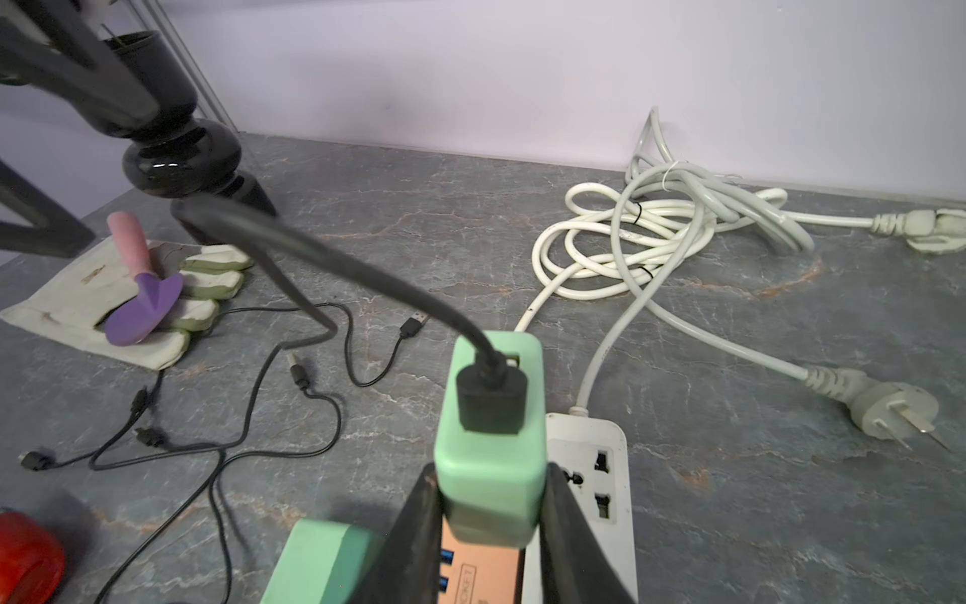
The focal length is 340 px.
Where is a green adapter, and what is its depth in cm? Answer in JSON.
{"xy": [491, 468], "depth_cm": 7.2}
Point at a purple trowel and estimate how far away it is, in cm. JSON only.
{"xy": [139, 315], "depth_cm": 32.0}
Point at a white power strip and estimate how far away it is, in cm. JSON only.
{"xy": [585, 441], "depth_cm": 18.5}
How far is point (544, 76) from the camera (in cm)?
39.8
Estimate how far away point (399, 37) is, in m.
0.444
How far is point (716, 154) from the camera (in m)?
0.376
